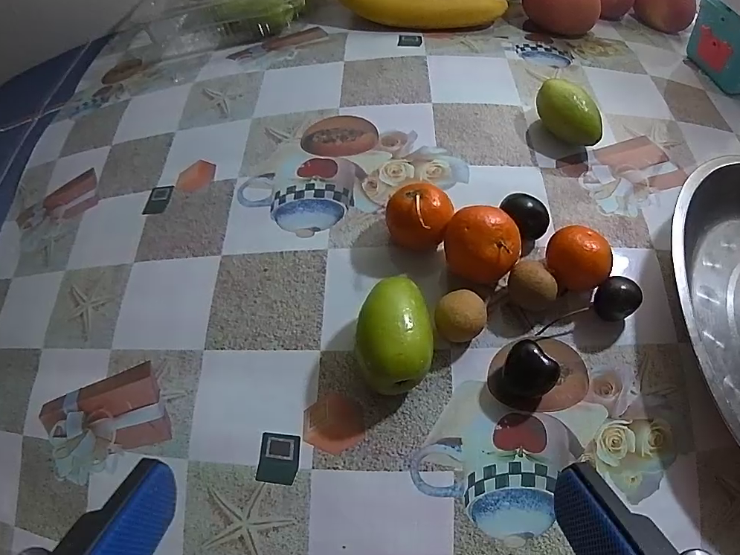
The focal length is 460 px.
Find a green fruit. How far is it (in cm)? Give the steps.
Position in the image: (396, 340)
Endpoints: (394, 277), (394, 394)
Apparent size = 394 − 277 = 117 px
Actual size ≈ 5.5 cm
Depth = focal length × actual size ÷ apparent size = 460 × 5.5 ÷ 117 = 21.6 cm
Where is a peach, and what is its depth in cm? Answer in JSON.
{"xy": [664, 4], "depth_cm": 30.0}
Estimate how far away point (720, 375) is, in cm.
19.9
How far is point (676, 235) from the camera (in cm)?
20.2
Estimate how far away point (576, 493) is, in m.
0.10
